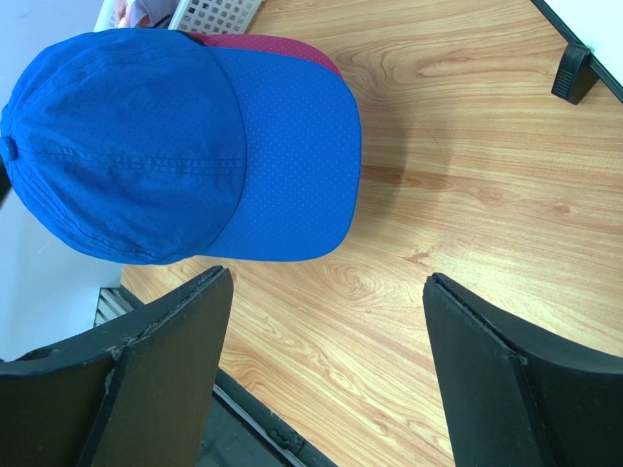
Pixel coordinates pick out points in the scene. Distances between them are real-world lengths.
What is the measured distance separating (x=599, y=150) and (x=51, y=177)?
340 millimetres

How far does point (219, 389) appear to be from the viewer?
1.734 feet

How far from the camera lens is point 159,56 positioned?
27.8 cm

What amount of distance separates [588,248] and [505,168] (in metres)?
0.077

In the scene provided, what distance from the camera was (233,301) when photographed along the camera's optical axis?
1.699ft

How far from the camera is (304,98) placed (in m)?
0.299

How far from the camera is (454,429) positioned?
111 millimetres

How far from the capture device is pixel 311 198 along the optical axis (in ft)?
0.994

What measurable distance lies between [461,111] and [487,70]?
0.035 metres

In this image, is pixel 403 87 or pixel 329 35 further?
pixel 329 35

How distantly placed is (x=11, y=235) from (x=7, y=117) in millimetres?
572

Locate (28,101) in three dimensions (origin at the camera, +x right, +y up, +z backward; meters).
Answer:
(-0.171, 0.080, -0.256)

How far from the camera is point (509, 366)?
0.248ft

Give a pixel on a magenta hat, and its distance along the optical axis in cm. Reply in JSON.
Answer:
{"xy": [277, 47], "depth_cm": 32.7}

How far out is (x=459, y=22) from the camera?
0.329 meters

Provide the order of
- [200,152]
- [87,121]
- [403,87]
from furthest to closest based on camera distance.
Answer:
[403,87] → [200,152] → [87,121]

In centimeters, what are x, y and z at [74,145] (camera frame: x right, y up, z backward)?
(-14.2, 5.3, -25.4)

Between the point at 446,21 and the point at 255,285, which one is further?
the point at 255,285
